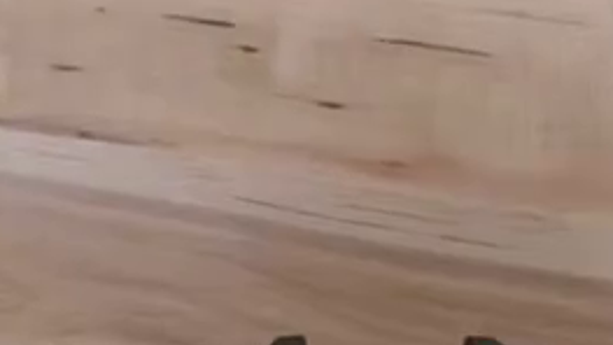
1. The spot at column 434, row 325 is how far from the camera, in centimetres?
~14.0 centimetres
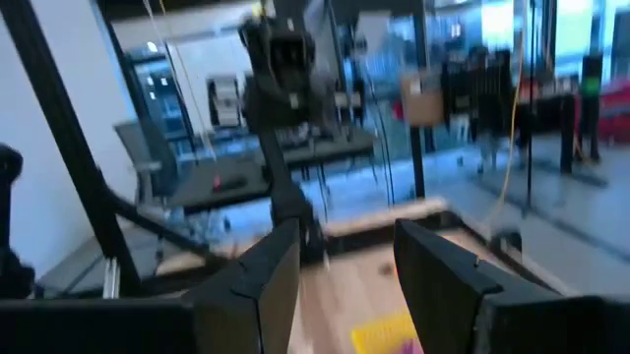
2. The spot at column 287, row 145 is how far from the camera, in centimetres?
~120.6 centimetres
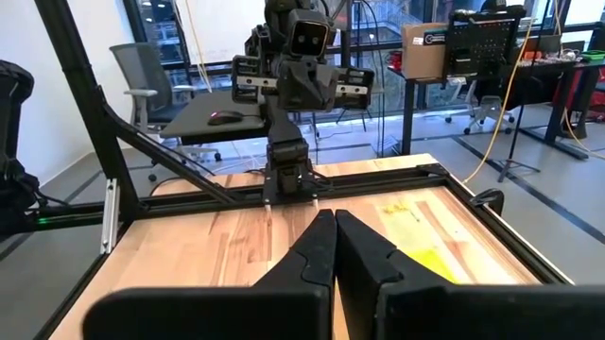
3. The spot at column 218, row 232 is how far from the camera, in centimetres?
~62.8 centimetres
